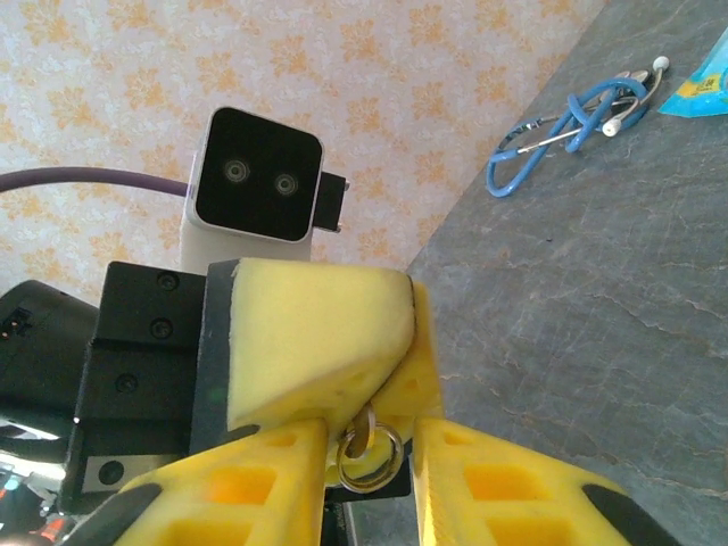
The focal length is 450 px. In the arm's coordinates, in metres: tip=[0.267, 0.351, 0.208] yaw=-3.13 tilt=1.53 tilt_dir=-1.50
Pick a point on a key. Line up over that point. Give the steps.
Key: at (366, 430)
Going straight down, the gripper lands at: (370, 436)
Offset right in the image ≈ 0.003 m
Offset up in the image ≈ -0.003 m
Image right, in the arm's axes = (cos(yaw), sin(yaw)) = (cos(-3.13), sin(-3.13)) = (-1.000, -0.012)
Image up, in the arm's axes = (-sin(yaw), cos(yaw)) = (0.012, -1.000)
Move = offset right × image right + offset up × image up = 0.003 × (-1.000, -0.012) + (-0.003) × (0.012, -1.000) = (-0.003, 0.003) m
New position = tip + move = (0.267, 0.351) + (-0.003, 0.003) = (0.264, 0.354) m
Length of the move = √((-0.003)² + 0.003²) = 0.004 m
Already lined up (within 0.02 m)? 0.004 < 0.02, so yes
